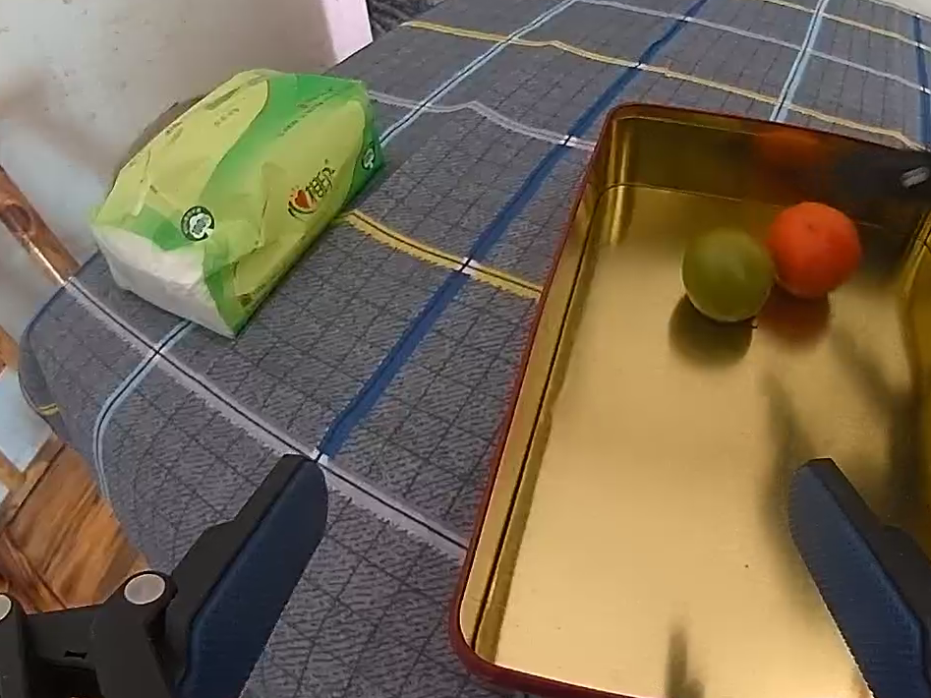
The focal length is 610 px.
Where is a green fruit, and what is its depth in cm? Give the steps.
Position in the image: (727, 275)
Edges: (728, 228), (728, 323)
Span in the image = 323 - 228 = 95 px
Actual span: about 3.7 cm
Distance from the camera = focal length * actual span / span in the image = 610 * 3.7 / 95 = 23.8 cm
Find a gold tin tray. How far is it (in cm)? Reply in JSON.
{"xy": [750, 551], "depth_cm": 17.9}
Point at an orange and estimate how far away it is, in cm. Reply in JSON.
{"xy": [814, 248], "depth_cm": 23.4}
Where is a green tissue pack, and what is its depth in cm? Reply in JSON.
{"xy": [239, 197], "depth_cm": 23.2}
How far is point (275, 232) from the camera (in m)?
0.244
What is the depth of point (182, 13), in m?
0.718
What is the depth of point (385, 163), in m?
0.323
